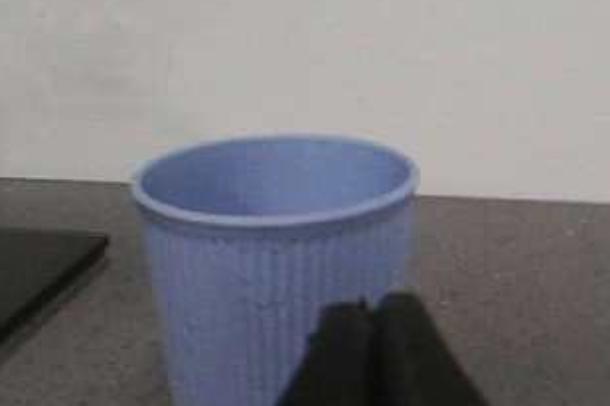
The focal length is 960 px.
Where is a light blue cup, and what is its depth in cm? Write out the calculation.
Position in the image: (273, 286)
Edges: (161, 327), (403, 281)
Size in the image = √((403 − 161)² + (327 − 281)²) = 246 px
True size ≈ 6.8 cm
Distance from the camera = focal length × true size ÷ size in the image = 960 × 6.8 ÷ 246 = 26.5 cm
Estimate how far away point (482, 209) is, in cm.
54.9
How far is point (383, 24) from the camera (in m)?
0.567
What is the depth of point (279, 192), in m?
0.314
